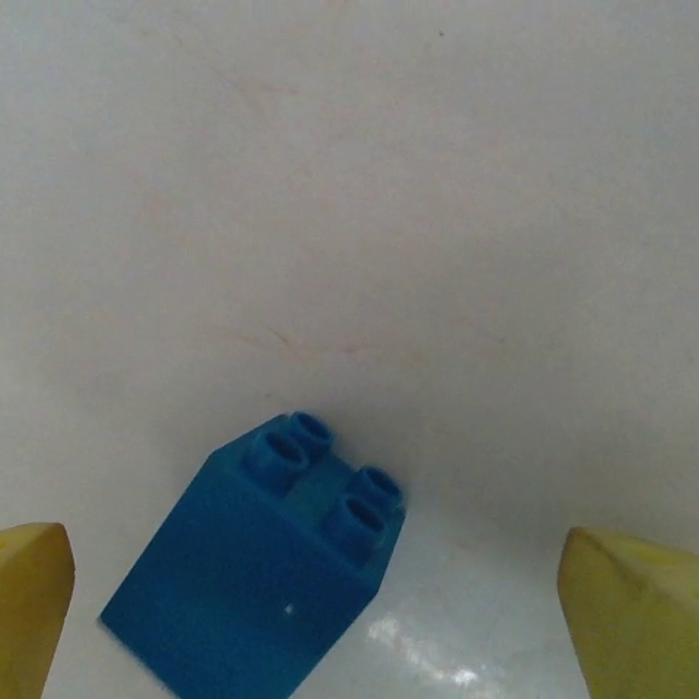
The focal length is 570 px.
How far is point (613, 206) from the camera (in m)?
0.094
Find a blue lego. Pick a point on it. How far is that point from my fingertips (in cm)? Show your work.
Where the fingertips would meet: at (317, 554), depth ≈ 9.4 cm
Blue lego: at (271, 552), depth ≈ 8.3 cm
Ahead = object depth − fingertip depth = 8.3 − 9.4 = -1.1 cm
Right of the fingertips ≈ -0.7 cm
Down from the fingertips ≈ -0.4 cm
Distance = √(ahead² + right² + down²) = √((-1.1)² + (-0.7)² + (-0.4)²) = 1.4 cm
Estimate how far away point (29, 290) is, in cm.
13.0
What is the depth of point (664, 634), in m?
0.068
